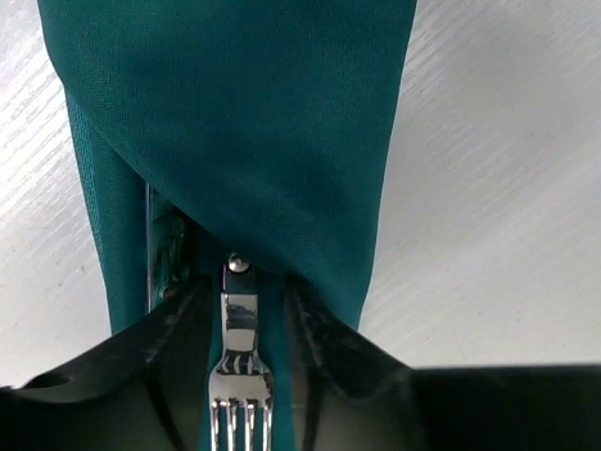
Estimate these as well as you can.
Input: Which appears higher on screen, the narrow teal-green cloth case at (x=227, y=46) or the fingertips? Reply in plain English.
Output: The narrow teal-green cloth case at (x=227, y=46) is higher in the shot.
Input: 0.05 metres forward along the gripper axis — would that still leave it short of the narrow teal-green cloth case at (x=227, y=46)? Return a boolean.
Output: False
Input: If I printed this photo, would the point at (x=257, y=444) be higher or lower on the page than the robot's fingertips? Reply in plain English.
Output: In the photo, the point at (x=257, y=444) appears lower than the robot's fingertips.
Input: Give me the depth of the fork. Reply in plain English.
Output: Roughly 0.16 metres.
